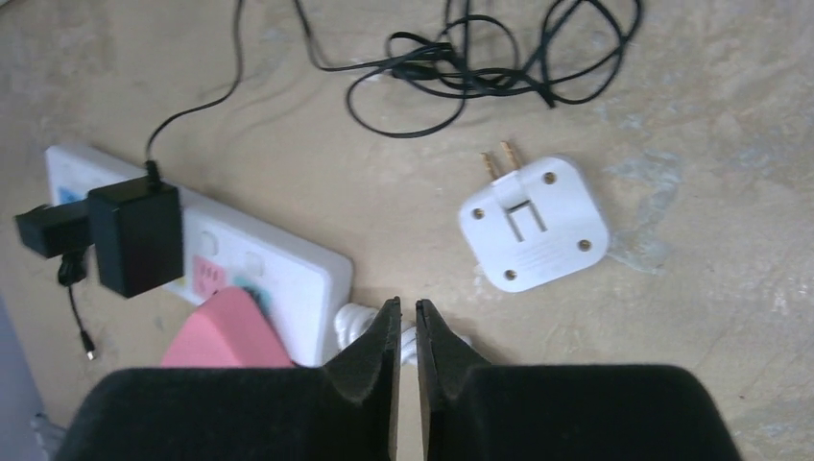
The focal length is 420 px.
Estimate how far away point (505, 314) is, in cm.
24.0
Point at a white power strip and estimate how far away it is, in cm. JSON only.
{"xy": [244, 254], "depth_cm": 27.9}
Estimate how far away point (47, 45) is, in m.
0.37
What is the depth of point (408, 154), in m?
0.24
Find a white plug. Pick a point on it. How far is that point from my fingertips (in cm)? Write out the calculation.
Where the fingertips would meet: pixel (409, 310), depth ≈ 14.8 cm
White plug: pixel (533, 223), depth ≈ 20.7 cm
Ahead = object depth - fingertip depth = 20.7 - 14.8 = 5.9 cm
Right of the fingertips ≈ 6.1 cm
Down from the fingertips ≈ -3.3 cm
Distance = √(ahead² + right² + down²) = √(5.9² + 6.1² + (-3.3)²) = 9.1 cm
